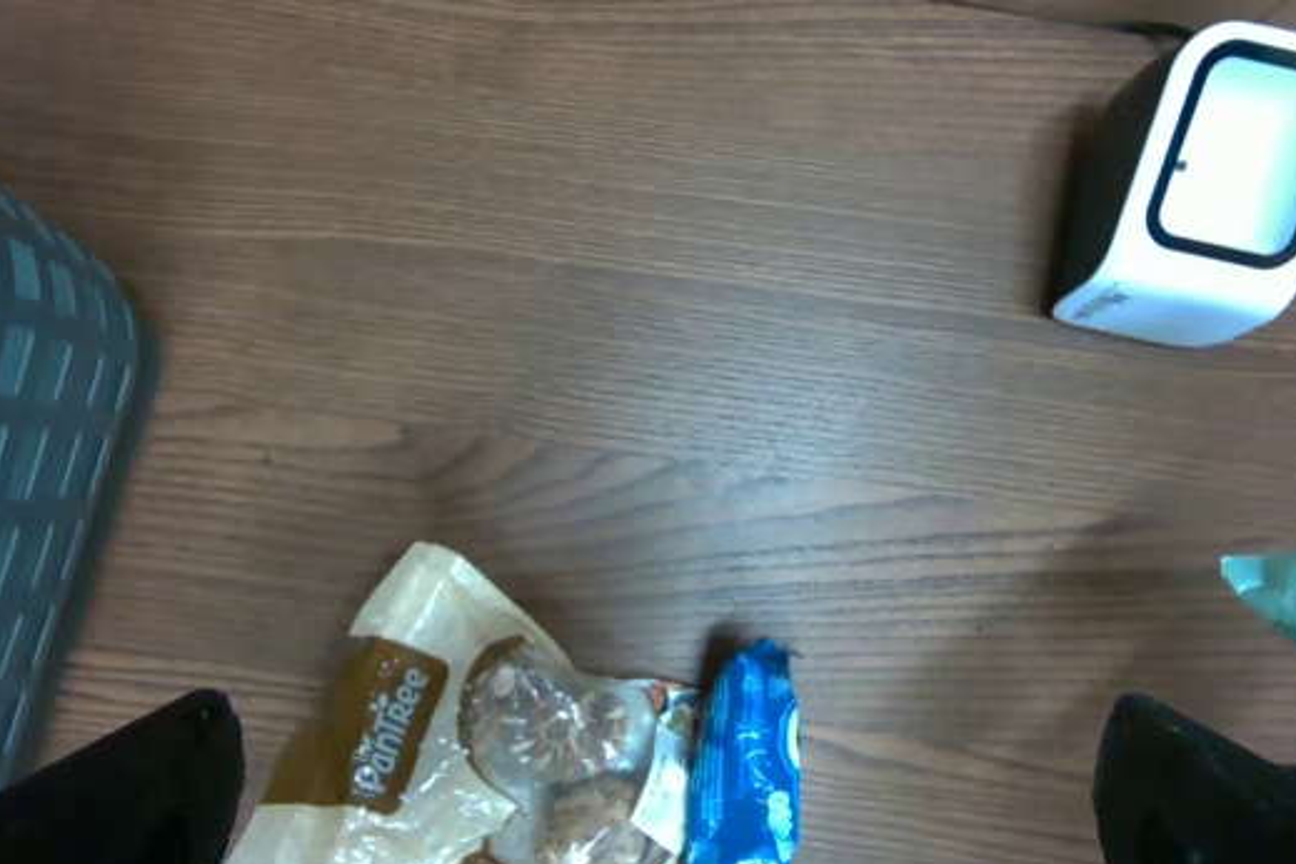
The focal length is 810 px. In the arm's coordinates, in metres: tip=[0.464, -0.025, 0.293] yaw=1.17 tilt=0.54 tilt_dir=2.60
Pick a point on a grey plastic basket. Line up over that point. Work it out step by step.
Grey plastic basket: at (1, 340)
Going straight down, the gripper lands at: (603, 568)
Error right in the image: about -0.205 m
Error up in the image: about 0.082 m
Image right, in the arm's axes = (cos(yaw), sin(yaw)) = (cos(1.17), sin(1.17)) = (0.390, 0.921)
Image up, in the arm's axes = (-sin(yaw), cos(yaw)) = (-0.921, 0.390)
Move = error right * image right + error up * image up = -0.205 * (0.390, 0.921) + 0.082 * (-0.921, 0.390) = (-0.155, -0.157) m
New position = tip + move = (0.464, -0.025) + (-0.155, -0.157) = (0.309, -0.182) m
Length of the move = sqrt((-0.155)^2 + (-0.157)^2) = 0.221 m
Already lined up (within 0.02 m)? 0.221 >= 0.02, so no
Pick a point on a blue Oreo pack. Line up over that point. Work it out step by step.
Blue Oreo pack: at (745, 770)
Going straight down, the gripper lands at: (603, 568)
Error right in the image: about 0.062 m
Error up in the image: about -0.084 m
Image right, in the arm's axes = (cos(yaw), sin(yaw)) = (cos(1.17), sin(1.17)) = (0.390, 0.921)
Image up, in the arm's axes = (-sin(yaw), cos(yaw)) = (-0.921, 0.390)
Move = error right * image right + error up * image up = 0.062 * (0.390, 0.921) + (-0.084) * (-0.921, 0.390) = (0.102, 0.024) m
New position = tip + move = (0.464, -0.025) + (0.102, 0.024) = (0.566, -0.001) m
Length of the move = sqrt(0.102^2 + 0.024^2) = 0.105 m
Already lined up (within 0.02 m)? 0.105 >= 0.02, so no
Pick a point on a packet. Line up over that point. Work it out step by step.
Packet: at (480, 782)
Going straight down, the gripper lands at: (603, 568)
Error right in the image: about -0.052 m
Error up in the image: about -0.089 m
Image right, in the arm's axes = (cos(yaw), sin(yaw)) = (cos(1.17), sin(1.17)) = (0.390, 0.921)
Image up, in the arm's axes = (-sin(yaw), cos(yaw)) = (-0.921, 0.390)
Move = error right * image right + error up * image up = -0.052 * (0.390, 0.921) + (-0.089) * (-0.921, 0.390) = (0.062, -0.083) m
New position = tip + move = (0.464, -0.025) + (0.062, -0.083) = (0.526, -0.108) m
Length of the move = sqrt(0.062^2 + (-0.083)^2) = 0.104 m
Already lined up (within 0.02 m)? 0.104 >= 0.02, so no
